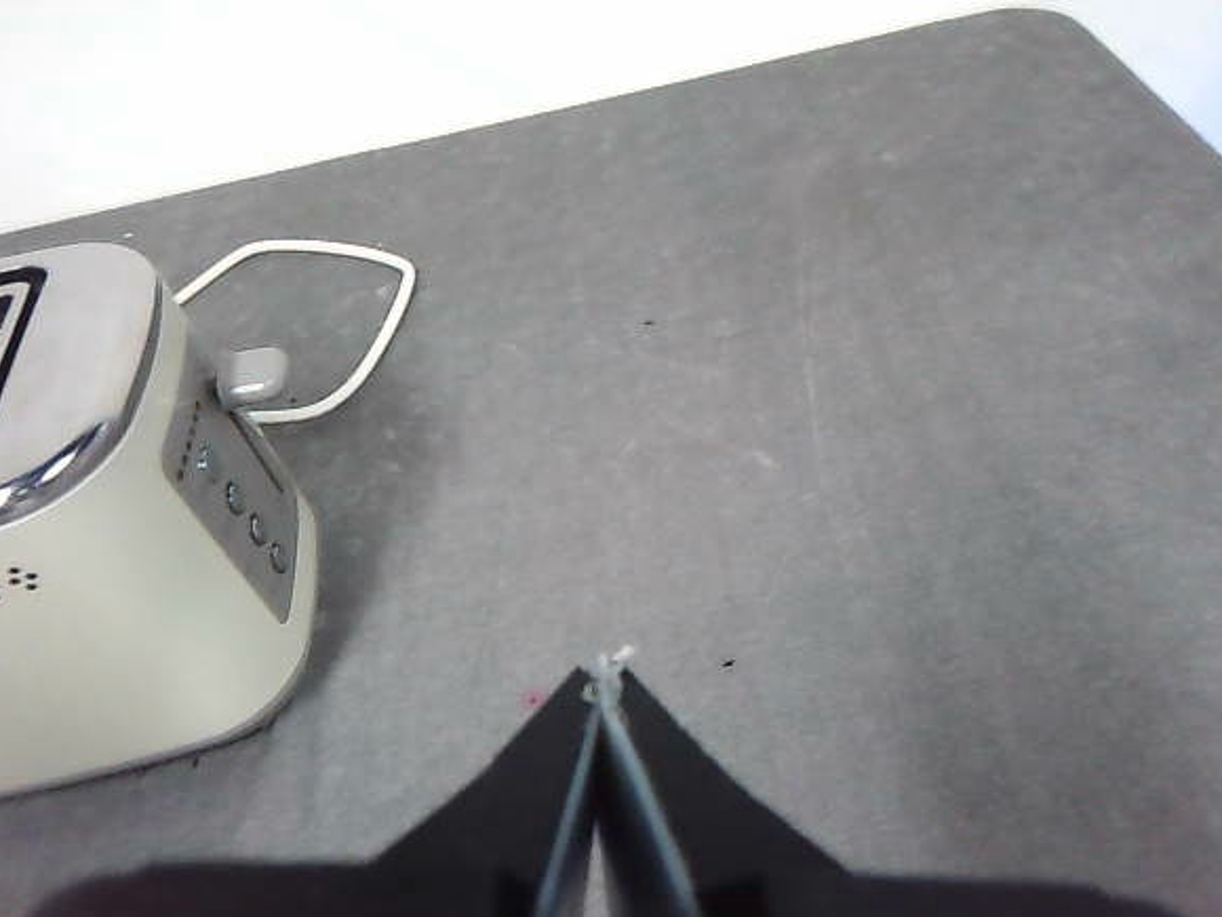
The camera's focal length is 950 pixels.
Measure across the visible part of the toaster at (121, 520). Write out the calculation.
Physical size ≈ 22.1 cm
Endpoints: (121, 247), (121, 768)
Size in the image = 768 - 247 = 521 px
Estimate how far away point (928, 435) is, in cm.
48.8
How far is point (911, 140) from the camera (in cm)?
65.4
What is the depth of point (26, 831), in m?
0.425
